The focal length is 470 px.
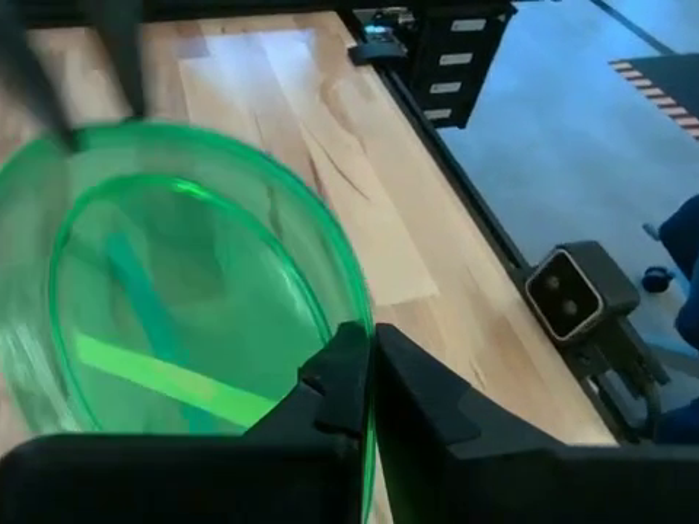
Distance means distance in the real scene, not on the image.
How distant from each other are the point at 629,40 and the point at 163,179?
93.96 inches

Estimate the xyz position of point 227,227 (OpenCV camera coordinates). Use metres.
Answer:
(-0.037, -0.010, 0.141)

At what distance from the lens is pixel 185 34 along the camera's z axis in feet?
1.591

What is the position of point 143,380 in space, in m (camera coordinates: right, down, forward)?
(-0.068, 0.039, 0.148)

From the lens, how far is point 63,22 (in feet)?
1.528

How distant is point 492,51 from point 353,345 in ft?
2.071

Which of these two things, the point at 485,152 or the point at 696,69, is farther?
the point at 696,69

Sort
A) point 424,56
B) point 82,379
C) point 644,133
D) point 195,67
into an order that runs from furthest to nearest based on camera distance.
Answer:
point 644,133, point 424,56, point 195,67, point 82,379

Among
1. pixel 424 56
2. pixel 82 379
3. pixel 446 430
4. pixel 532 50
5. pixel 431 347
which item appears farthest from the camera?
pixel 532 50

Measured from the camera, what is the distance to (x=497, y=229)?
35.6 cm

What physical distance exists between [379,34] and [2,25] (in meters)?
0.480

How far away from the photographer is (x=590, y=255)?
276 mm

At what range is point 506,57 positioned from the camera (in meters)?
1.803

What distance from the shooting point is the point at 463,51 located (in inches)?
23.84

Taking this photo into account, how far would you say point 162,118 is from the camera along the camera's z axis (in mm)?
390

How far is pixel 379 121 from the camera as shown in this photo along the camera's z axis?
1.391 feet

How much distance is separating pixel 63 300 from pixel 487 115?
1562mm

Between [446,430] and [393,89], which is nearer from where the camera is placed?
[446,430]

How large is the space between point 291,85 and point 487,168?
3.384ft

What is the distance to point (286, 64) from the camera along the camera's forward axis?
468mm

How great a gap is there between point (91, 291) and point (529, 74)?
6.122 feet

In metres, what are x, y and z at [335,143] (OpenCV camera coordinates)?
(-0.013, -0.099, 0.397)

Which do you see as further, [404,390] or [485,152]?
[485,152]
